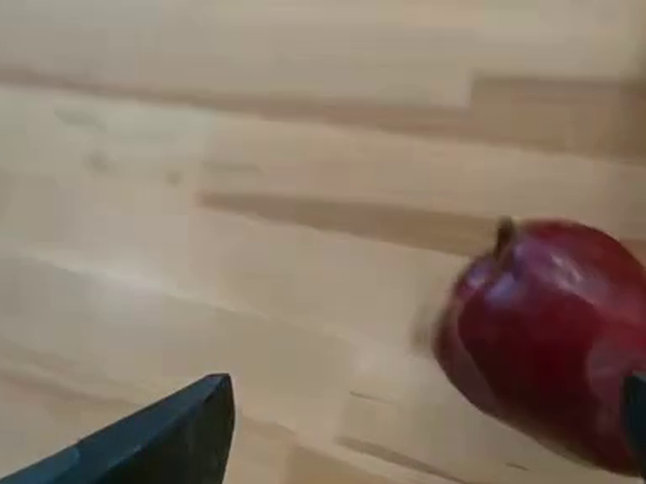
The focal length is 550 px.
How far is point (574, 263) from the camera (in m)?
0.149
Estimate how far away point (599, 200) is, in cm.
20.1
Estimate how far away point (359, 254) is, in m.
0.232
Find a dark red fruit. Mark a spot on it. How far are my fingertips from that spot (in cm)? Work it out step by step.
Where the fingertips would meet: pixel (440, 399), depth ≈ 10.9 cm
Dark red fruit: pixel (562, 320), depth ≈ 14.6 cm
Forward = object depth − fingertip depth = 14.6 − 10.9 = 3.7 cm
Right of the fingertips ≈ 3.6 cm
Down from the fingertips ≈ -1.5 cm
Straight-line distance = √(forward² + right² + down²) = √(3.7² + 3.6² + (-1.5)²) = 5.4 cm
